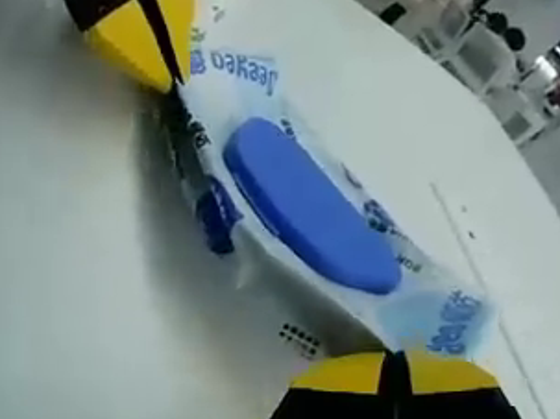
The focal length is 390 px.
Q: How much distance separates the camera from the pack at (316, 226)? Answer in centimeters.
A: 17.7 centimeters or so.
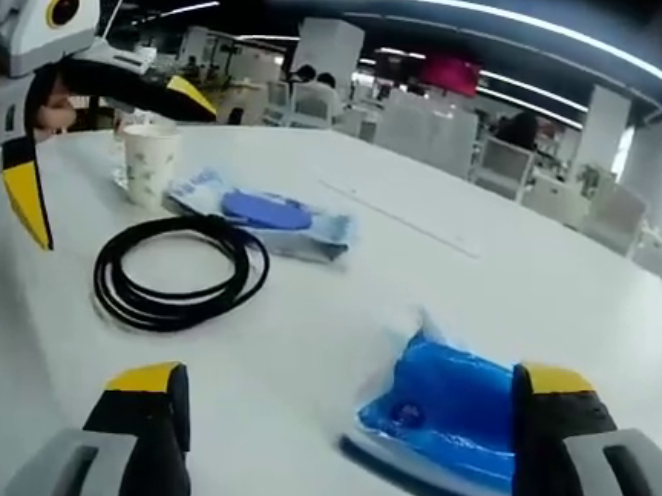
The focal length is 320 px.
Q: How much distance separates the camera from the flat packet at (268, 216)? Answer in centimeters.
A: 34.8 centimeters or so.
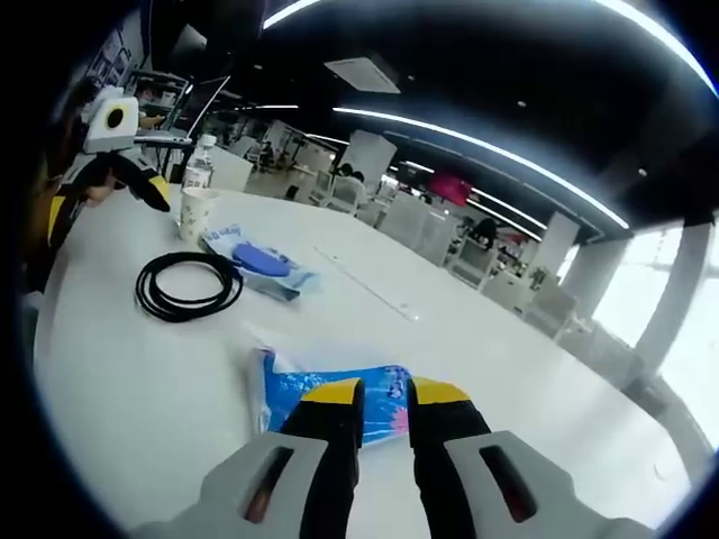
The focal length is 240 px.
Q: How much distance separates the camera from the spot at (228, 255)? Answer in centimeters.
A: 32.3 centimeters or so.
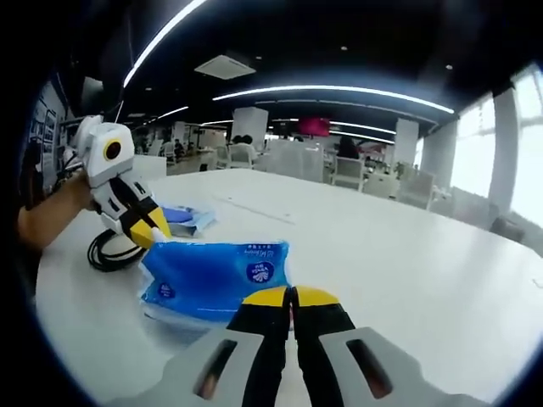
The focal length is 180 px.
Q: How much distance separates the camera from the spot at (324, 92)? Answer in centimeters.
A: 403.3 centimeters or so.
